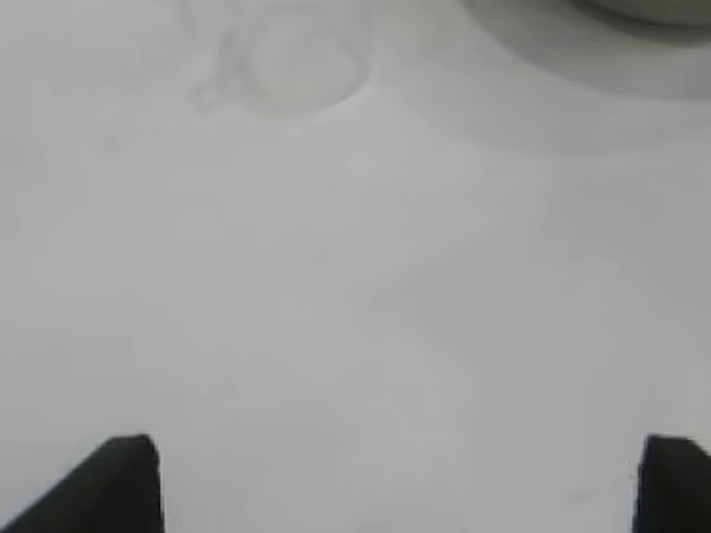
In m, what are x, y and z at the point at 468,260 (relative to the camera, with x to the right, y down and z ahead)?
(0.044, -0.002, 0.399)

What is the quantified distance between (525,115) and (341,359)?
13.7 cm

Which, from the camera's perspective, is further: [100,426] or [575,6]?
[575,6]

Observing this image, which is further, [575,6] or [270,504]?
[575,6]

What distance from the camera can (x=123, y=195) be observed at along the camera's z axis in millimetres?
428

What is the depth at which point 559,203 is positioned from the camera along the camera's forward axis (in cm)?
41.0

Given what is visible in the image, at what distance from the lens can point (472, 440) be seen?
359mm

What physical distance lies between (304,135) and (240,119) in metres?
0.030

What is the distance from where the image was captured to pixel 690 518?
0.332 ft

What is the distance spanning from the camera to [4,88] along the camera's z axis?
46.5 centimetres

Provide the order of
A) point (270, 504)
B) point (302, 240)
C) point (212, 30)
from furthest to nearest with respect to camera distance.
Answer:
1. point (212, 30)
2. point (302, 240)
3. point (270, 504)

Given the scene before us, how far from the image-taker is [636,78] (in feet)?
1.445

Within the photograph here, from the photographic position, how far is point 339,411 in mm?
369

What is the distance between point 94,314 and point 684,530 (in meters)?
0.324

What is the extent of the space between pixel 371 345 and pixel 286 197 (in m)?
0.078

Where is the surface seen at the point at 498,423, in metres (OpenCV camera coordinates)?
(0.051, 0.056, 0.361)

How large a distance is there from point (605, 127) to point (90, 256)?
0.218 meters

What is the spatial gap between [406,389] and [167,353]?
0.091 meters

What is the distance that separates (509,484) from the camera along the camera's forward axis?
349 millimetres

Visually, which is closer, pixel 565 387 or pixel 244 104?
pixel 565 387

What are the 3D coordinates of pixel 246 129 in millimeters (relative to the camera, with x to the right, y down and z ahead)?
(-47, -59, 442)

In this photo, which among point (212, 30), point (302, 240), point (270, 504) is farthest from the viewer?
point (212, 30)

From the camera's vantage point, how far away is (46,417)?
37.7 centimetres
